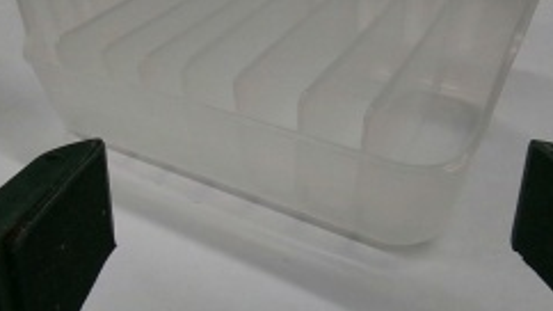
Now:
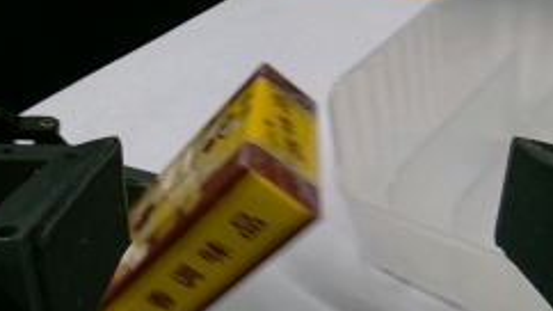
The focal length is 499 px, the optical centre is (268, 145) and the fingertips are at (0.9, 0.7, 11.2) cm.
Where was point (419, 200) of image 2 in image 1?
[84, 50]
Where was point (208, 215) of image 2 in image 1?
out of view
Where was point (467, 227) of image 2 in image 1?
[117, 64]
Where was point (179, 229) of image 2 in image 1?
out of view
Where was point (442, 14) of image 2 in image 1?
out of view
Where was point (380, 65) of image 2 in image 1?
out of view
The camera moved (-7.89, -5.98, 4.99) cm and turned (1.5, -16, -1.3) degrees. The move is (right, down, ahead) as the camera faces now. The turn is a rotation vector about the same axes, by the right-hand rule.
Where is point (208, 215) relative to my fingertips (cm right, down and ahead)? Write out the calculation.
In image 1: out of view, so can't triangulate
Estimated depth ≈ 11.3 cm
Right of the camera = (x − centre x) × depth / focal length = (208 − 268) × 11.3 / 499 = -1.4 cm
Down from the camera = (y − centre y) × depth / focal length = (215 − 145) × 11.3 / 499 = 1.6 cm
Offset = (right, down, depth) − fingertips = (-1.4, 1.6, 11.3) − (0.9, 0.7, 11.2) = (-2.3, 0.9, 0.1) cm
Between the fingers? maybe
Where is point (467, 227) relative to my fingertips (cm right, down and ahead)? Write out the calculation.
In image 1: (117, 64)
Lens distortion: small
Corrected for the turn = (117, 64) rotated by (-1.5, 16, 1.3) degrees = (263, 79)
Shift in x = 263 − 467 = -204 px
Pixels from centre = 263 − 268 = -5 px
Depth = (focal length × move right − pixels from centre × move ahead) / shift = (499 × (-7.89) − (-5) × 4.99) / (-204) = (-3937.11 − (-24.95)) / (-204) = -3912.16 / (-204) = 19.2 cm
Right of the camera = (x − centre x) × depth / focal length = (467 − 268) × 19.2 / 499 = 7.7 cm
Down from the camera = (y − centre y) × depth / focal length = (227 − 145) × 19.2 / 499 = 3.2 cm
Offset = (right, down, depth) − fingertips = (7.7, 3.2, 19.2) − (0.9, 0.7, 11.2) = (6.8, 2.5, 8.0) cm
Between the fingers? no
